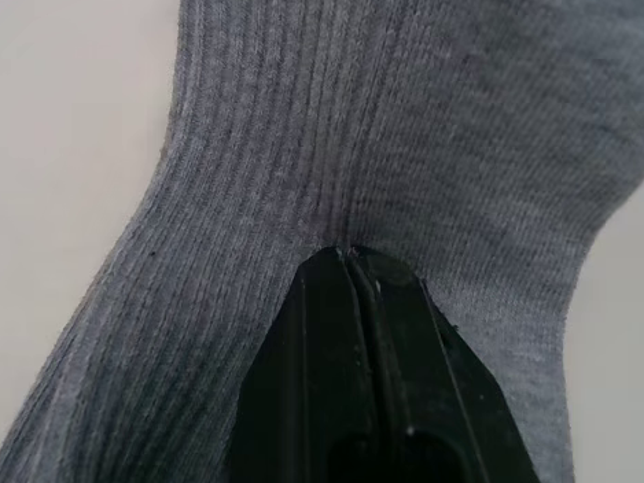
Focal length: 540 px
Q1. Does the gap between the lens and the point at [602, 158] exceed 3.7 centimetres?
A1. yep

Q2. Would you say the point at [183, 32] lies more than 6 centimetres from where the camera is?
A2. yep

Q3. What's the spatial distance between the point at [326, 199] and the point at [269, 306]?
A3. 2.0 centimetres

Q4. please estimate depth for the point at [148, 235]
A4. 8.4 centimetres

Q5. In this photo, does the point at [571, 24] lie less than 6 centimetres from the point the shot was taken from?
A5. nope

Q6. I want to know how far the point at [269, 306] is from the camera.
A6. 9.2 centimetres

